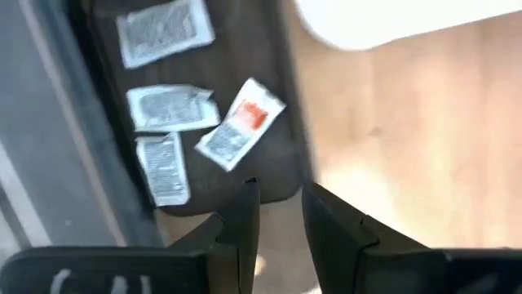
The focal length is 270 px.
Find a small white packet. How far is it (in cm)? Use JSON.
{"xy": [225, 144], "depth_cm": 18.3}
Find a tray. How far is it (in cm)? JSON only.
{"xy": [247, 53], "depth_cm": 17.1}
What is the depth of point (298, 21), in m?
0.166
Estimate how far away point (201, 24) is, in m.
0.166
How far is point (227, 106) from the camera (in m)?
0.177
